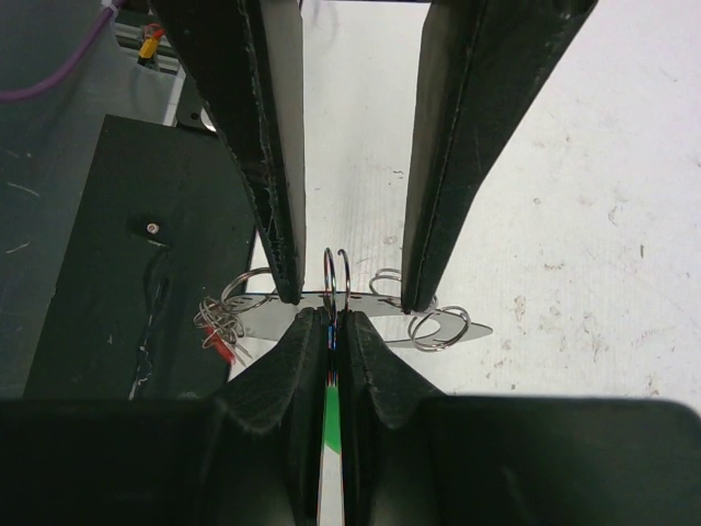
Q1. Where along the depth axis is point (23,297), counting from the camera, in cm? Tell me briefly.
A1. Estimated at 33.0 centimeters.

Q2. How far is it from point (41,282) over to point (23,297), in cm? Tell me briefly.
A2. It comes to 1.5 centimeters.

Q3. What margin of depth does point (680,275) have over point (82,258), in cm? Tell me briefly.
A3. Point (680,275) is 10.1 centimeters farther back.

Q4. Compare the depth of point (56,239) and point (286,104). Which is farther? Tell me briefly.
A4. That's point (56,239).

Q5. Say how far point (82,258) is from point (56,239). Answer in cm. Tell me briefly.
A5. That's roughly 2.5 centimeters.

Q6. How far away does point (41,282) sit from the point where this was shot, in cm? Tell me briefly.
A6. Its depth is about 33.5 centimeters.

